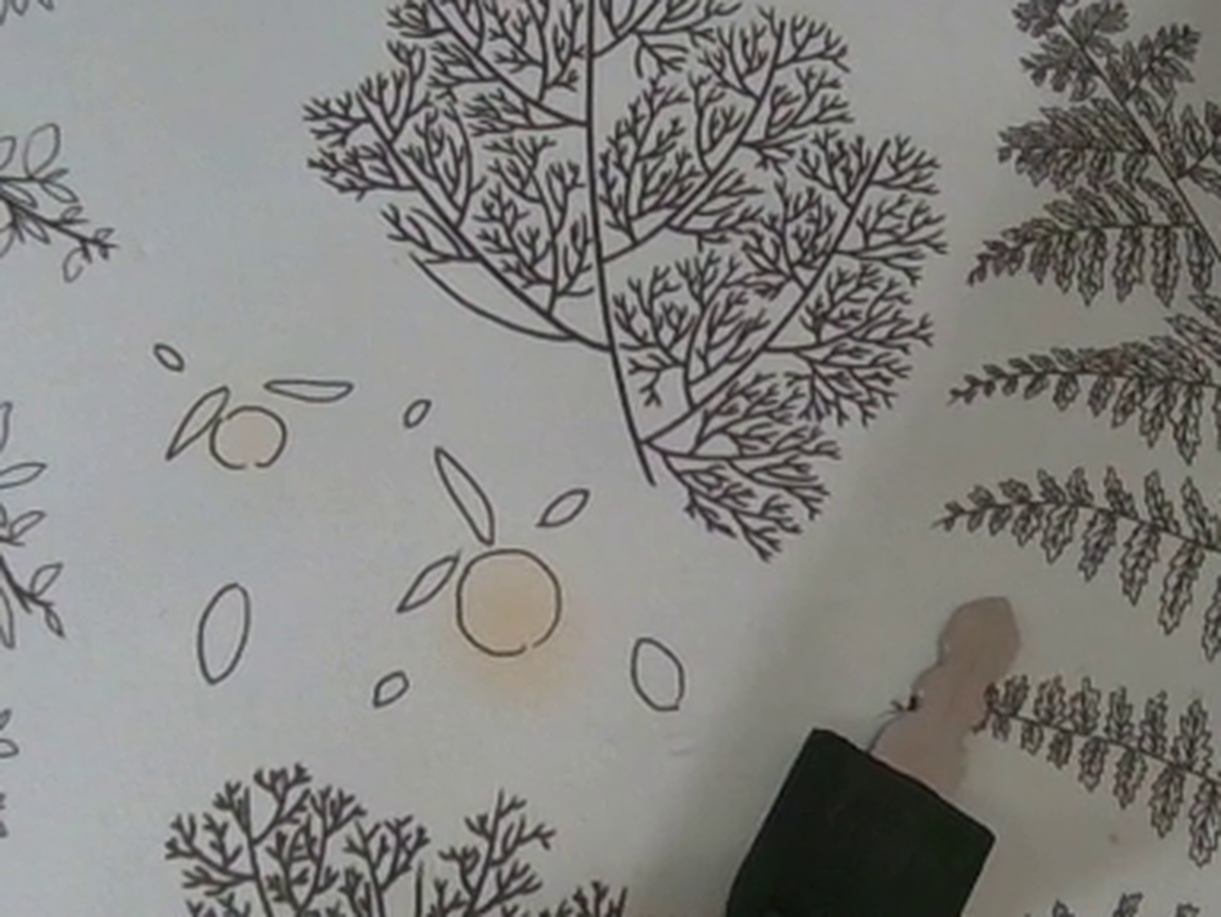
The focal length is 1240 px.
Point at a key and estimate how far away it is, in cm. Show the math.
Pixel: (867, 848)
Opposite edges: (793, 768), (983, 863)
Apparent span = sqrt((983 - 793)^2 + (863 - 768)^2) = 212 px
Physical span ≈ 1.8 cm
Depth = focal length * physical span / apparent span = 1240 * 1.8 / 212 = 10.5 cm
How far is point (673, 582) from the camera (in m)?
0.106
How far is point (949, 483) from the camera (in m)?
0.114
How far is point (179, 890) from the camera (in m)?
0.092
